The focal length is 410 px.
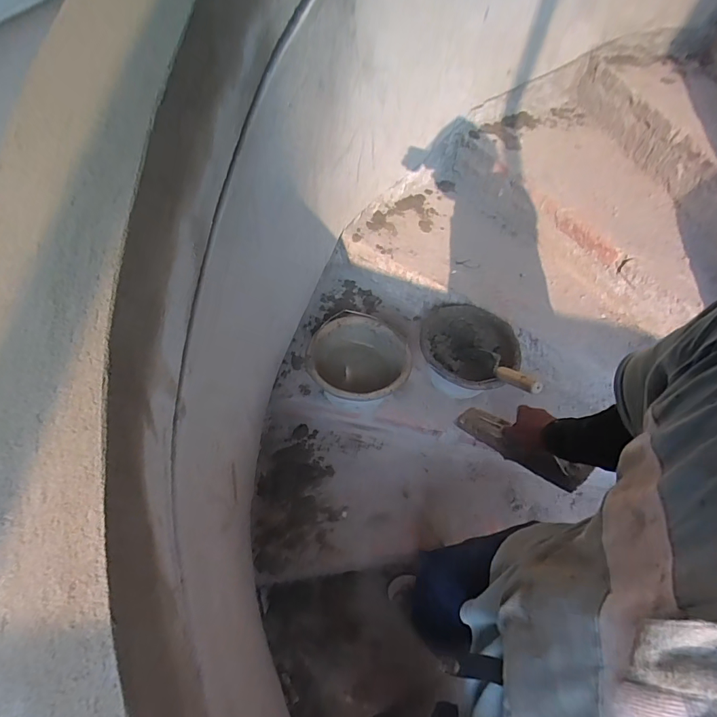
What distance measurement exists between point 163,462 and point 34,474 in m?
0.132

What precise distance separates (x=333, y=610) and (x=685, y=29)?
2033mm

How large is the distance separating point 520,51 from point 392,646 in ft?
5.341

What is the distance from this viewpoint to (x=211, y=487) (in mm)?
615

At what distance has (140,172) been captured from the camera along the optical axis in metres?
0.342

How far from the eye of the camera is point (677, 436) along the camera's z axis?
0.248m

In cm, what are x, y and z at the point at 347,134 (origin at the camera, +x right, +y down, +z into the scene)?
(-2.6, -51.9, 95.9)

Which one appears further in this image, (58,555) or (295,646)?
(295,646)

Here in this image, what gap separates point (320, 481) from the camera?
1154 millimetres

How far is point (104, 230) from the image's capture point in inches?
12.78

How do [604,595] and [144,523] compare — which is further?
[144,523]

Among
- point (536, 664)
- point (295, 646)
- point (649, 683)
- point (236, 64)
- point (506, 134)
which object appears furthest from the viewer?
point (506, 134)

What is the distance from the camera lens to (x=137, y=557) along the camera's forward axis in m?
0.320

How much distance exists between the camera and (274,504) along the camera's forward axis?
1.114 m

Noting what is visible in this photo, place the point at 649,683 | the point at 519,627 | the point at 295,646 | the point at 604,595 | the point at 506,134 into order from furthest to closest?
the point at 506,134
the point at 295,646
the point at 519,627
the point at 604,595
the point at 649,683

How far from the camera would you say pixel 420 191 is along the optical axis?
1.396 meters

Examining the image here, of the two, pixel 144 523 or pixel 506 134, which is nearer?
pixel 144 523

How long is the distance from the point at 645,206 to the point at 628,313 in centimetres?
34.1

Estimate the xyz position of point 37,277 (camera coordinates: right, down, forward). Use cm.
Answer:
(-24.2, -6.1, 31.1)

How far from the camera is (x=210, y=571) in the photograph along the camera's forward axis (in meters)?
0.525

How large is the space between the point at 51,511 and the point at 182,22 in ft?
1.427

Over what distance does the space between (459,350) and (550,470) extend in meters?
0.435

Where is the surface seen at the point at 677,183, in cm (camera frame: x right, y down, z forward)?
(87.2, -47.7, 112.8)
